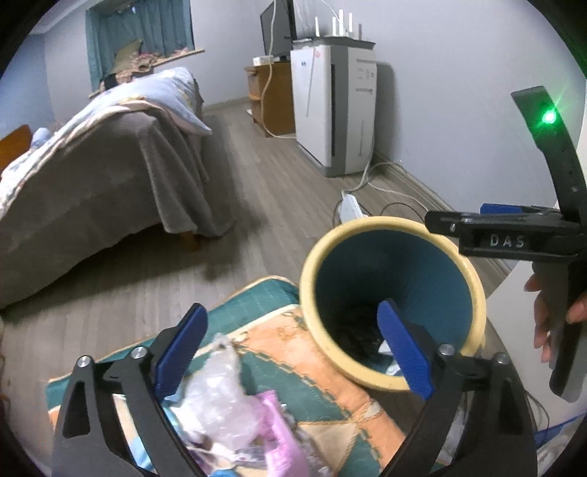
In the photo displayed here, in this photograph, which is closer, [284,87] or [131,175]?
[131,175]

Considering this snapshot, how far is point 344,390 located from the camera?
0.196m

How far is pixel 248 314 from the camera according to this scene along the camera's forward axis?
0.263 metres

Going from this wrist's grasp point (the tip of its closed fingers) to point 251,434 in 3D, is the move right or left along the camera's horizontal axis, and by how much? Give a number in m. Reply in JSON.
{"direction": "left", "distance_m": 0.038}

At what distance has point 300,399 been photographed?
193 mm

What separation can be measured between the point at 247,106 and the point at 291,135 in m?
1.321

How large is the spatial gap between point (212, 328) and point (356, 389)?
0.180 meters

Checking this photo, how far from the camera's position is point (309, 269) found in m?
0.279

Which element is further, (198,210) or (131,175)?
(198,210)

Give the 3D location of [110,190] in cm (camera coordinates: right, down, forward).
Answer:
(-48.6, -13.7, 44.3)

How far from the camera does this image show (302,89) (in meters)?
0.830

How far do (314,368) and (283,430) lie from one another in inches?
3.14

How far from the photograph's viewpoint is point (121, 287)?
583 mm

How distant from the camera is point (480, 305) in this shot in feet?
0.704

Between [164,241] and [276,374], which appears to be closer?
[276,374]

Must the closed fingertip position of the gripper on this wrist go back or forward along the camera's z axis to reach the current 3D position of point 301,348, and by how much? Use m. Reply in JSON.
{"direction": "forward", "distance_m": 0.104}

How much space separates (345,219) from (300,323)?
19.75 inches

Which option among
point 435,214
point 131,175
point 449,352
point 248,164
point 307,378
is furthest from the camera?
point 248,164

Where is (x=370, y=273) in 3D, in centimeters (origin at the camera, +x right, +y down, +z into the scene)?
(14.2, 5.7, 40.2)

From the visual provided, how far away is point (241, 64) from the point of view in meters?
2.128

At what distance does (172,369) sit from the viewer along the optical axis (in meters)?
0.068

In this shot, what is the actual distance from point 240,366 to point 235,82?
309.1cm

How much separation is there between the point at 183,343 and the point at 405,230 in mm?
343

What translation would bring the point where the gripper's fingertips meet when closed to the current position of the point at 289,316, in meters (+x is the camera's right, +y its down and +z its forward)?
(-0.005, 0.054, 0.133)

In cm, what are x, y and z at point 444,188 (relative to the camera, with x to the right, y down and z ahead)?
(53.1, -19.0, 65.6)

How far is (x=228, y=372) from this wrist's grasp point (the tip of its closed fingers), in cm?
12.8

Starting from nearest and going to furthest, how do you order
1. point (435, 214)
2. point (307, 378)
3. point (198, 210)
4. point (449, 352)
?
point (449, 352)
point (435, 214)
point (307, 378)
point (198, 210)
